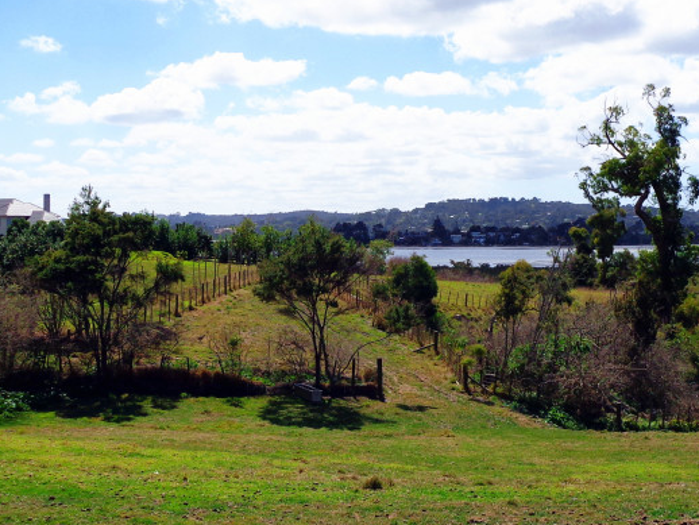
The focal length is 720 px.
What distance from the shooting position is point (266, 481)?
16.2 m

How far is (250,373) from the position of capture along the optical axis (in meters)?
31.6

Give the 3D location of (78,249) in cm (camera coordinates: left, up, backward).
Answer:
(1114, 62, -3018)

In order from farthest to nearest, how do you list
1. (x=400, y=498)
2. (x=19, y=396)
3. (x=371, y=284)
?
(x=371, y=284)
(x=19, y=396)
(x=400, y=498)

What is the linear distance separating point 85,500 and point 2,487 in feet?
5.47

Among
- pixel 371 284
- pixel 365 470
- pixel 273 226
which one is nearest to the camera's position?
pixel 365 470

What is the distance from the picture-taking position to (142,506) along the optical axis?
43.2 ft

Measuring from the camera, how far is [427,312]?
46100 millimetres

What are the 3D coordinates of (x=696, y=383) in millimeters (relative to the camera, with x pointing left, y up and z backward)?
(-15737, -5439, -32540)

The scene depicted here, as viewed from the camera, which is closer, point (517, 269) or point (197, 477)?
point (197, 477)

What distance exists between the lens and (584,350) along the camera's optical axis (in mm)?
32736

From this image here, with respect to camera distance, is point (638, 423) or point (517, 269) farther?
point (517, 269)

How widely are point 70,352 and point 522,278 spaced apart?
73.3 feet

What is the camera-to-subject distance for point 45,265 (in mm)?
29883

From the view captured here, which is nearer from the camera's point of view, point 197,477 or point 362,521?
point 362,521

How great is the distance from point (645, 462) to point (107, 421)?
17.4m

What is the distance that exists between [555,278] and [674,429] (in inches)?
434

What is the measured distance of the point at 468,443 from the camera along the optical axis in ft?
78.9

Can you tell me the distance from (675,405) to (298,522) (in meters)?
23.2

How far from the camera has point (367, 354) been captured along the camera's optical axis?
3843 cm

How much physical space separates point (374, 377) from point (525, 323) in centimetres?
915

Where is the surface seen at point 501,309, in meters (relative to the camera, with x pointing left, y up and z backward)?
(-8.04, -2.43, -37.91)

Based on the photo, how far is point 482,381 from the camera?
115 ft
